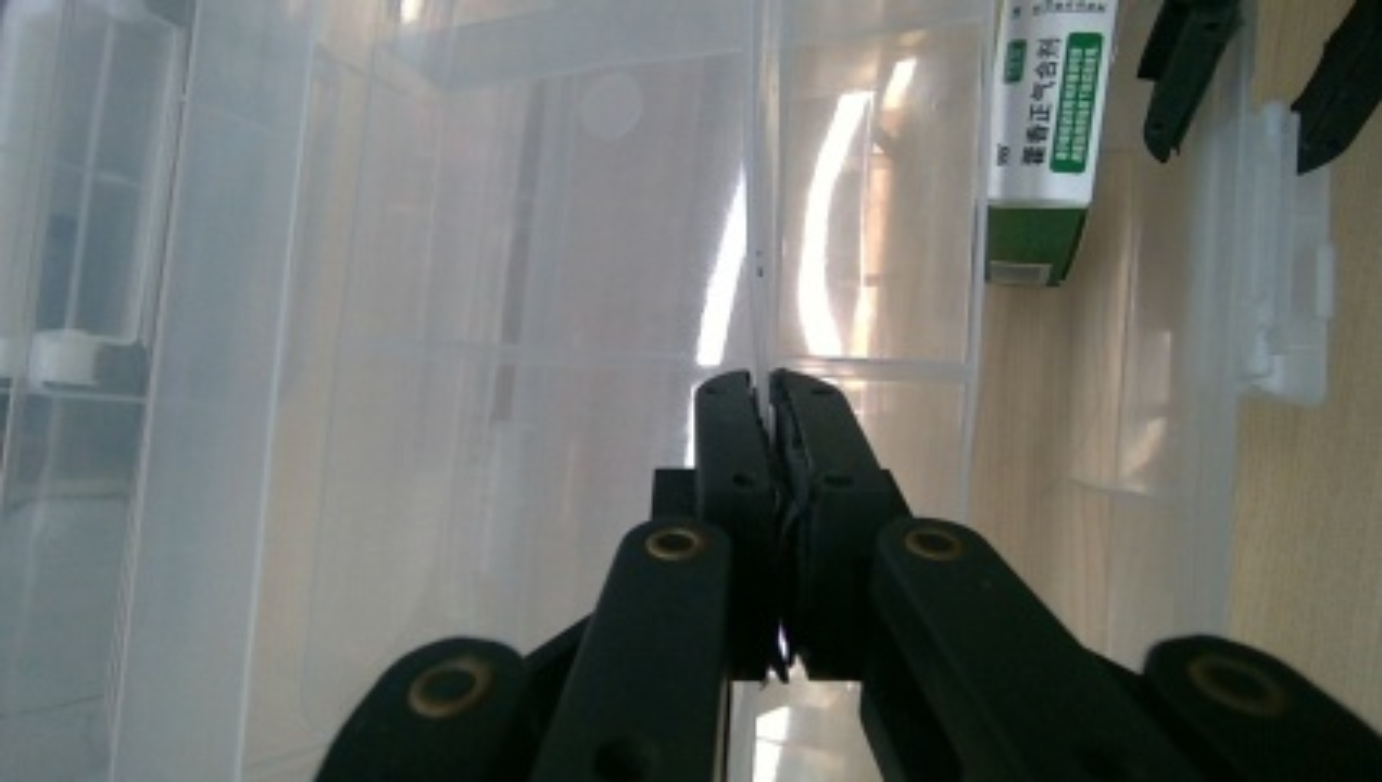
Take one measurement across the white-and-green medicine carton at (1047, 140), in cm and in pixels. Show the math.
Physical size ≈ 2.5 cm
Edge pixels: (992, 133), (1095, 147)
Apparent size = √((1095 − 992)² + (147 − 133)²) = 104 px
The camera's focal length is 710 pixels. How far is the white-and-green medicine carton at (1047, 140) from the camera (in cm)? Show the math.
Depth = focal length × physical size ÷ apparent size = 710 × 2.5 ÷ 104 = 17.1 cm
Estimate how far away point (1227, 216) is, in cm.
16.9
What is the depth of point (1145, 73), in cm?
18.0
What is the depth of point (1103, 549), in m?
0.250
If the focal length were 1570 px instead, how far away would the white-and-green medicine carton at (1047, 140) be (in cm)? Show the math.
Depth = focal length × physical size ÷ apparent size = 1570 × 2.5 ÷ 104 = 37.7 cm
